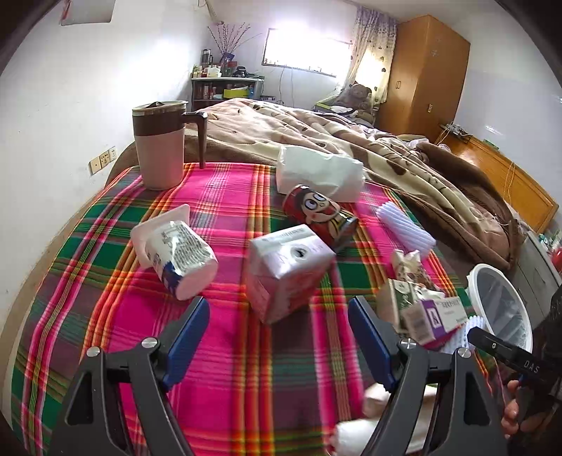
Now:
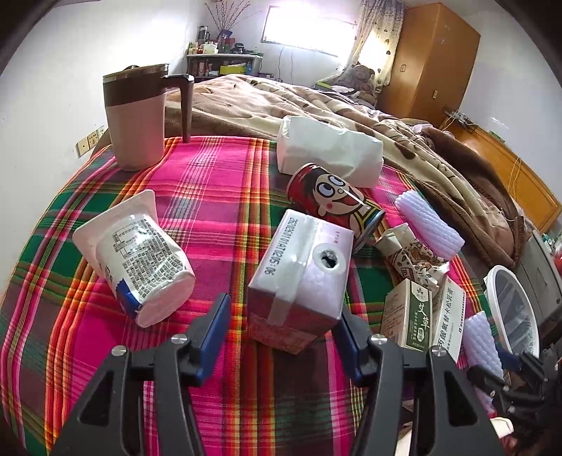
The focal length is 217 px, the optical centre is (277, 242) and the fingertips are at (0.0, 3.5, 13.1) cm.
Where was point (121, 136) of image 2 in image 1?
[148, 162]
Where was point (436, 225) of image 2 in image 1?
[409, 229]
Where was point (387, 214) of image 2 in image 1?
[368, 223]
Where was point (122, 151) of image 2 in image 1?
[149, 173]
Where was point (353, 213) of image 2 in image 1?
[331, 220]
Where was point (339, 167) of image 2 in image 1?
[325, 186]
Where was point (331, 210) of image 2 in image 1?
[315, 219]
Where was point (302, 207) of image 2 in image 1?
[294, 218]
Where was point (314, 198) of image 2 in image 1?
[302, 210]
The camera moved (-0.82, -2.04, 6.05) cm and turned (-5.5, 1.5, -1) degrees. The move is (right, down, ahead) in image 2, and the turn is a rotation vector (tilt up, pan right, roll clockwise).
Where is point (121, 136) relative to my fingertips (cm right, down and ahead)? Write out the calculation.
Match in image 1: (148, 162)
Lens distortion: too large to triangulate
Depth by eye ≈ 18.3 cm
Right of the camera ≈ -18.5 cm
Down from the camera ≈ -12.4 cm
Offset = (right, down, depth) - fingertips = (-18.5, -12.4, 18.3) - (0.0, 3.5, 13.1) = (-18.5, -15.9, 5.2) cm
Between the fingers? no
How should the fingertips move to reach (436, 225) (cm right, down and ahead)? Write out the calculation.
Match in image 1: (409, 229)
Lens distortion: too large to triangulate
Depth by eye ≈ 20.8 cm
Right of the camera ≈ 19.0 cm
Down from the camera ≈ -2.0 cm
Offset = (right, down, depth) - fingertips = (19.0, -2.0, 20.8) - (0.0, 3.5, 13.1) = (19.0, -5.5, 7.7) cm
Between the fingers? no
